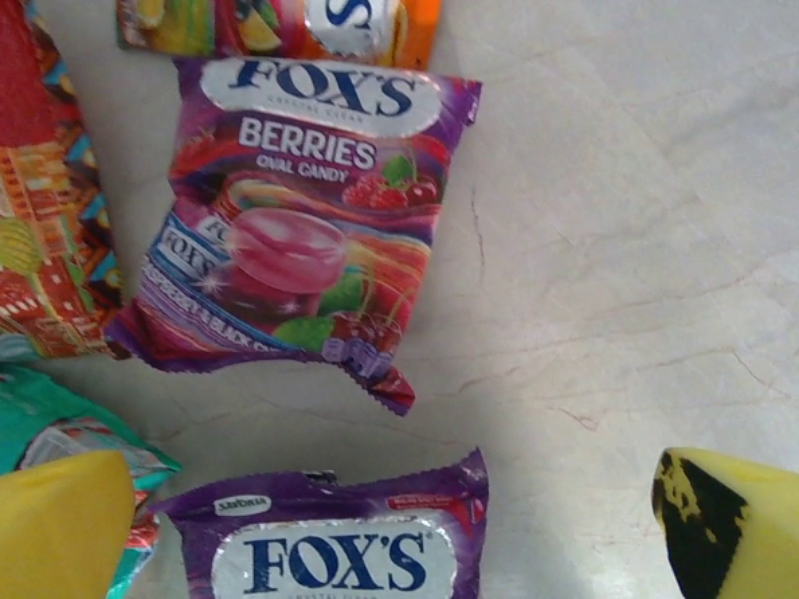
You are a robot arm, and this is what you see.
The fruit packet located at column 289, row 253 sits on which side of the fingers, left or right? Left, that's it.
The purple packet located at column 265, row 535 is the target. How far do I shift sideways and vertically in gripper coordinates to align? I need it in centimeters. The alignment correction needed for the purple packet located at column 265, row 535 in the gripper's own frame is 5.0 cm to the left and 11.8 cm down.
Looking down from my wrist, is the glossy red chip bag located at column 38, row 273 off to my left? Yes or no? Yes
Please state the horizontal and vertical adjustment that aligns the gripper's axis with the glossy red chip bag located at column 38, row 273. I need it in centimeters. It's 14.9 cm to the left and 2.4 cm down in the gripper's frame.
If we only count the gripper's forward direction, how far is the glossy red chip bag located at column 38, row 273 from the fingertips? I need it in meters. Still 0.132 m.
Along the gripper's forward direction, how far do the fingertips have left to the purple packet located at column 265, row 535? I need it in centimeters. Still 7.9 cm.
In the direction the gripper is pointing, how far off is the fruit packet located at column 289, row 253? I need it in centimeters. About 11.4 cm along the axis.
